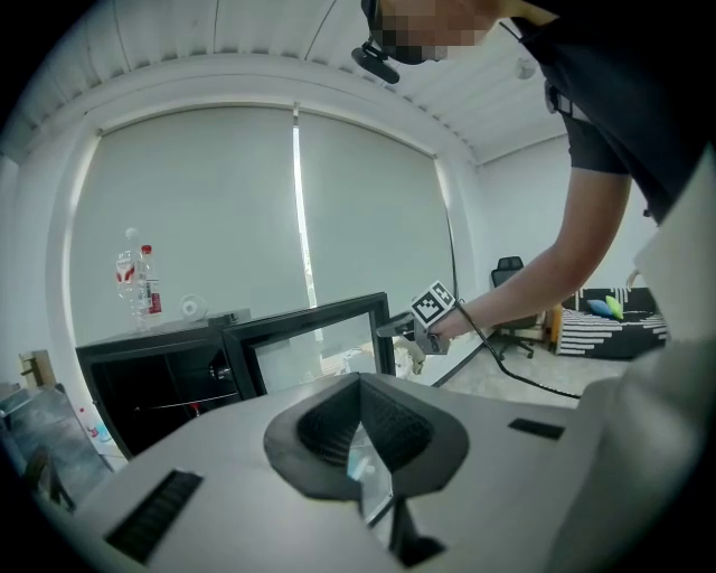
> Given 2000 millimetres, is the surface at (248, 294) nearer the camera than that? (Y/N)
Y
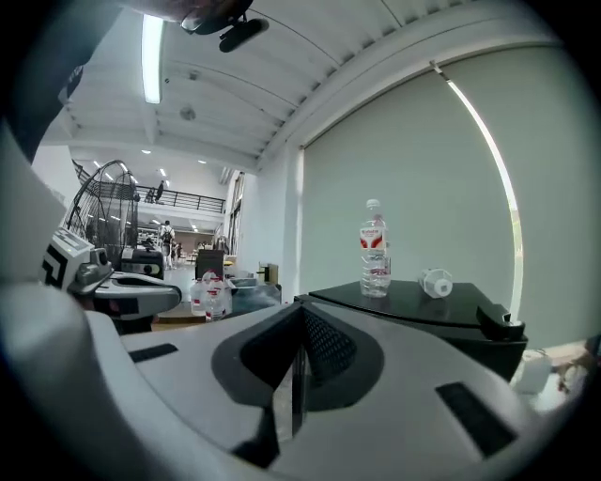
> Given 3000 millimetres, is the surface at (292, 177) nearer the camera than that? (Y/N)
Y
